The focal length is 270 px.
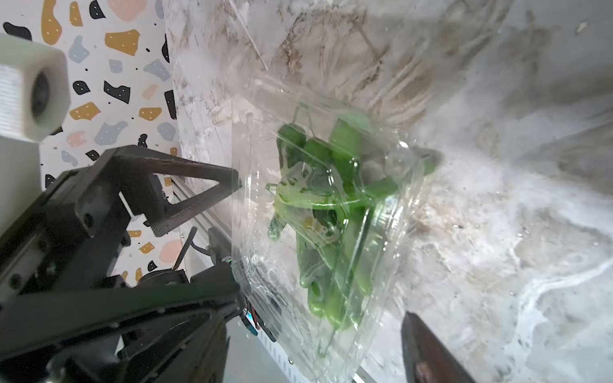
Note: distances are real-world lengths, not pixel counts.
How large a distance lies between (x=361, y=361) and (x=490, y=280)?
0.146 meters

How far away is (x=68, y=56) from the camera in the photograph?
0.444m

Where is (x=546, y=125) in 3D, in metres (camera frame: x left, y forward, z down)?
(-0.106, 0.115, -0.027)

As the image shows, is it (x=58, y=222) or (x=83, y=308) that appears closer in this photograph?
(x=83, y=308)

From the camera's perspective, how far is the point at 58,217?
0.137 metres

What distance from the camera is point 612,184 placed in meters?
0.105

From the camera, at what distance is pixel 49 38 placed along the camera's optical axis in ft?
1.391

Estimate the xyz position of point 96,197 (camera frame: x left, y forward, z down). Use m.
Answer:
(0.118, 0.156, 0.003)

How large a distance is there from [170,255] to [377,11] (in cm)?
70.1

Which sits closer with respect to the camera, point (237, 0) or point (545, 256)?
point (545, 256)

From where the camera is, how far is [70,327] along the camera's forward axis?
0.094 metres

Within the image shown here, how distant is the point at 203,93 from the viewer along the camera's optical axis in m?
0.381

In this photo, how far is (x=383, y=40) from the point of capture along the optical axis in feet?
0.529

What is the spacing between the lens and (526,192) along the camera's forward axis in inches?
5.01

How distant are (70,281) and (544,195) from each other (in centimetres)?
22.8

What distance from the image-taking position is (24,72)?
0.327ft

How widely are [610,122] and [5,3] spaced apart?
65.4 cm

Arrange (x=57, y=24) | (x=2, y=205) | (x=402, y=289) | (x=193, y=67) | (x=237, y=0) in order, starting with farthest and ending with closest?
(x=57, y=24)
(x=193, y=67)
(x=237, y=0)
(x=402, y=289)
(x=2, y=205)

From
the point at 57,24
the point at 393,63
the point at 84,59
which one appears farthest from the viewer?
the point at 84,59

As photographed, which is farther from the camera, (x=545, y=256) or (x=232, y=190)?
(x=232, y=190)

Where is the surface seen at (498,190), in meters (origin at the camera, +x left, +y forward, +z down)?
(-0.098, 0.136, -0.001)

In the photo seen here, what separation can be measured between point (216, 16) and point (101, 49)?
300 millimetres

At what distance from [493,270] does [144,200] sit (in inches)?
8.88
